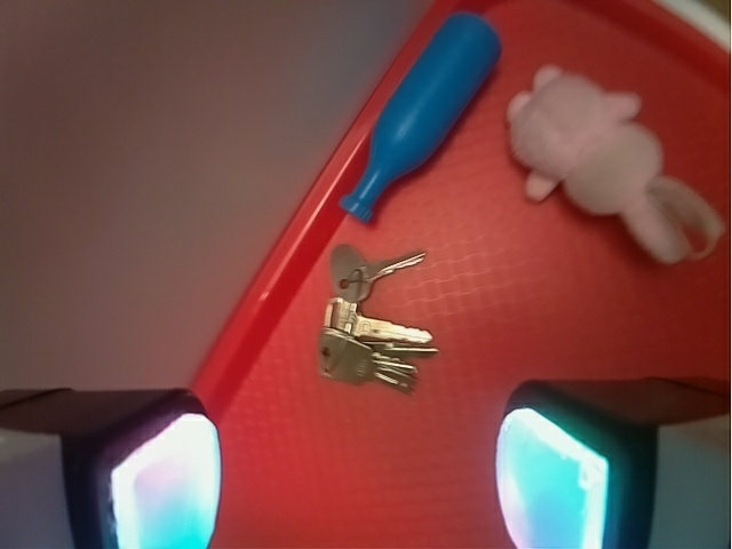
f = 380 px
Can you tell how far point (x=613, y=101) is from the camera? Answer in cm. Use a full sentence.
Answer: Measured from the camera, point (x=613, y=101) is 14.5 centimetres away.
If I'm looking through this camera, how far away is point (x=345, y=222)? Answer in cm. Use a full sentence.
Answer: From the viewpoint of this photo, point (x=345, y=222) is 20.6 centimetres away.
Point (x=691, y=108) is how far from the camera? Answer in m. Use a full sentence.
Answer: Seen from the camera, point (x=691, y=108) lies at a depth of 0.166 metres.
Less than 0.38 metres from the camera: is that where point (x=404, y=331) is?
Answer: yes
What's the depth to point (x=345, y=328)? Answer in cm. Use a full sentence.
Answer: In camera coordinates, point (x=345, y=328) has a depth of 19.8 centimetres.
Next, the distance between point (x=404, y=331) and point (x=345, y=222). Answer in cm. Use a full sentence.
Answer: As the crow flies, point (x=404, y=331) to point (x=345, y=222) is 6.6 centimetres.
